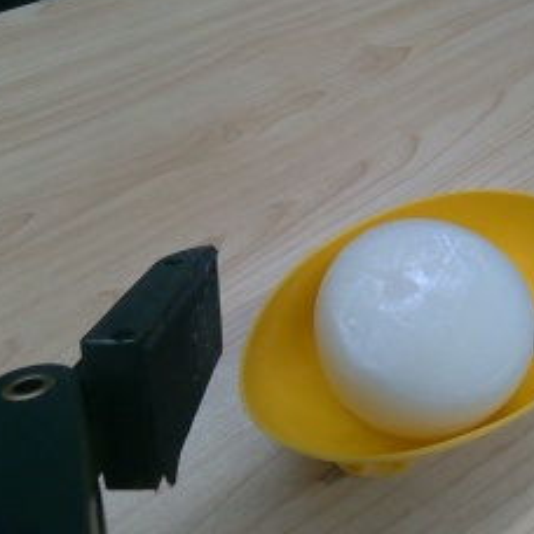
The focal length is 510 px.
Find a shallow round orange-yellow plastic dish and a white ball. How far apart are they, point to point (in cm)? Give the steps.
Shallow round orange-yellow plastic dish: pixel (293, 408), depth ≈ 15.2 cm
White ball: pixel (425, 305), depth ≈ 14.2 cm
Gap in the image plane ≈ 4.9 cm
Depth gap = 15.2 − 14.2 = 1.0 cm
Straight-line distance = √(gap in the image plane² + depth gap²) = √(4.9² + 1.0²) = 5.0 cm
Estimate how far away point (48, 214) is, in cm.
23.9
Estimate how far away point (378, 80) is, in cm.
29.5
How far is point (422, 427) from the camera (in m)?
0.14
